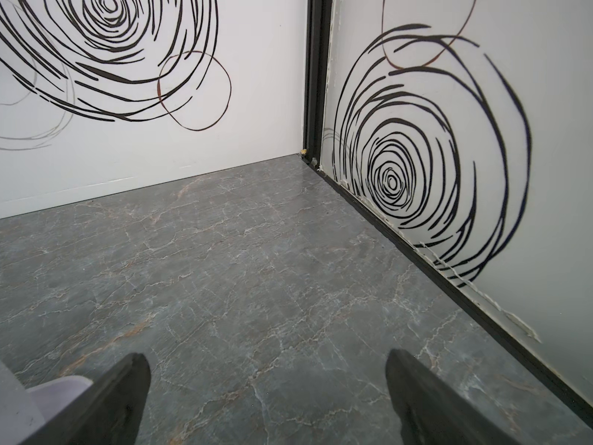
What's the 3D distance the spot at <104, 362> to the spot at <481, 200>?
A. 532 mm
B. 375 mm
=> B
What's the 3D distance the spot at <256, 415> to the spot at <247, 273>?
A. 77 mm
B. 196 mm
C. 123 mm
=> C
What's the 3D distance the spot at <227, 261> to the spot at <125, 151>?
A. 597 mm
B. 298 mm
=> B
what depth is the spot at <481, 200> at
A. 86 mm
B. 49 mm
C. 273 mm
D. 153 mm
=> C
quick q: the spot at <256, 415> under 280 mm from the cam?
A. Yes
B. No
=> A
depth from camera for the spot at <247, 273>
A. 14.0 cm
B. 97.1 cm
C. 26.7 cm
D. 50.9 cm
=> C
